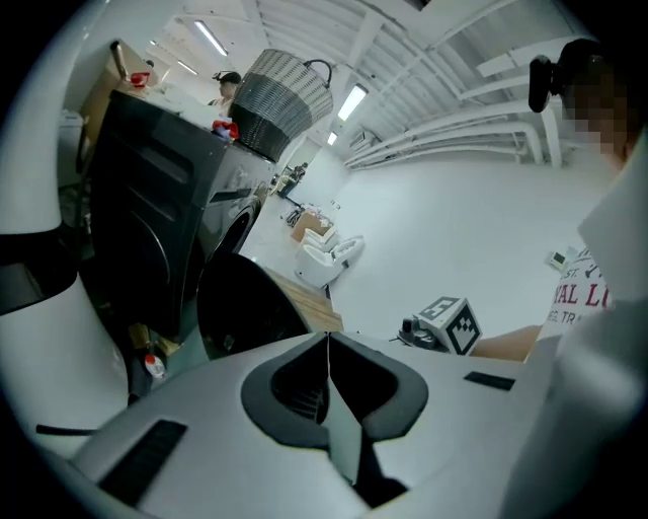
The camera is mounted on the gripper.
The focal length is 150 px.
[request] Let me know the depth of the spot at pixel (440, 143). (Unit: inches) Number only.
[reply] 53.5
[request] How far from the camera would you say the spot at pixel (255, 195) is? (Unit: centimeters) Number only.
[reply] 50.3
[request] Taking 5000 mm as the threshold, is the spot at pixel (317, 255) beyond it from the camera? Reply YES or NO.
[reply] NO.
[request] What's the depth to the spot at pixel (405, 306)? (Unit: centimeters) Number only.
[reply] 115.2
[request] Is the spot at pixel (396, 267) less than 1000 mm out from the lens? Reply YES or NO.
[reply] NO.
